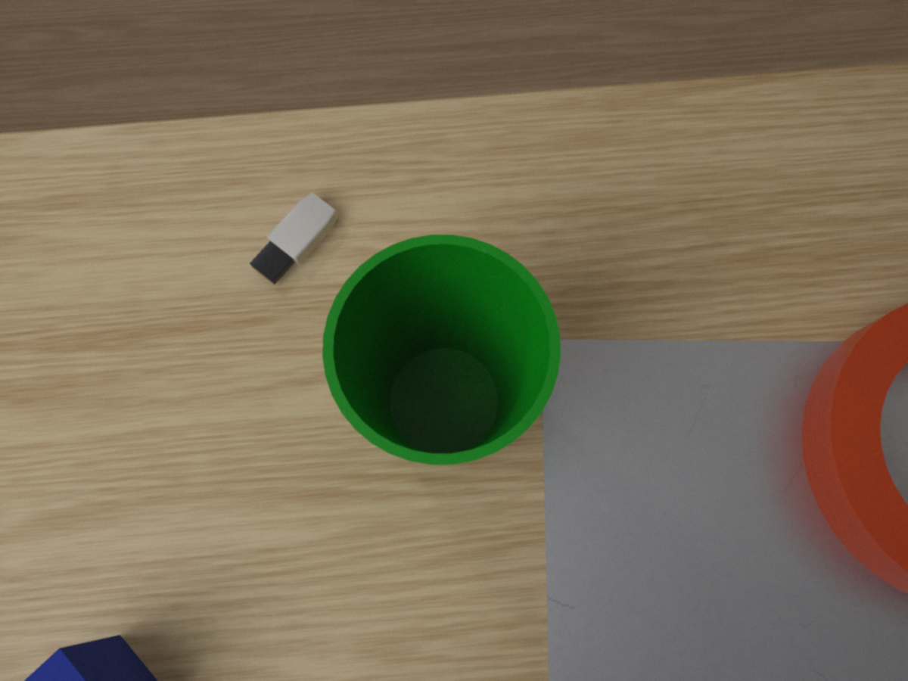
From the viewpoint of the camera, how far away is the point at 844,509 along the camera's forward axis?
27.9cm

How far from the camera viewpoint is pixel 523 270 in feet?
0.759

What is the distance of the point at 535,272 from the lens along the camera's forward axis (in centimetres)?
32.1

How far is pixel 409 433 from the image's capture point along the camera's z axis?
0.300m

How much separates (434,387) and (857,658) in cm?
17.5

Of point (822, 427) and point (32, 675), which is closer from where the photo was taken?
point (32, 675)

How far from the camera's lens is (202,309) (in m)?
0.316

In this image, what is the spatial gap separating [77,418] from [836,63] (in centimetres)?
135.3

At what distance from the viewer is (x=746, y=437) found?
0.303 metres

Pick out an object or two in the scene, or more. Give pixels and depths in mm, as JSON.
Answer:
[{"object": "USB stick", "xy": [294, 237], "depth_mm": 315}]

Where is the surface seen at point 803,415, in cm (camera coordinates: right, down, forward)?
(13.1, 2.8, 30.5)

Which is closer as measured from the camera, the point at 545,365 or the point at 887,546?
the point at 545,365

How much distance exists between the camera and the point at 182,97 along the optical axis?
129.8 centimetres

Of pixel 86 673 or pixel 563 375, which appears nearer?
pixel 86 673

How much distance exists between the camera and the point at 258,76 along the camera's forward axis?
4.294 ft

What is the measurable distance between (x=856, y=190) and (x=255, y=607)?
283mm

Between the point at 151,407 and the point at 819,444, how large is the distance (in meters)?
0.243

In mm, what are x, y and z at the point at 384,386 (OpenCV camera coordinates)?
(-25, 16, 292)
